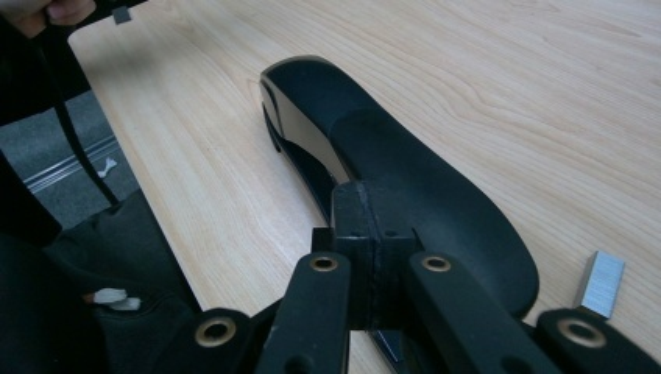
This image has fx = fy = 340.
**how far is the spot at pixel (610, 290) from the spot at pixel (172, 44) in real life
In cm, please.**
44.7 centimetres

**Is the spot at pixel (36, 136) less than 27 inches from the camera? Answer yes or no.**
no

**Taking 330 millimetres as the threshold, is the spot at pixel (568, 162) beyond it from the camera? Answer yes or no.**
no

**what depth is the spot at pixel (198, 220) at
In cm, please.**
23.5 centimetres

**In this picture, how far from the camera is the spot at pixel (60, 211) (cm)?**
112.4 centimetres

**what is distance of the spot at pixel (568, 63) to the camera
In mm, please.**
285 millimetres

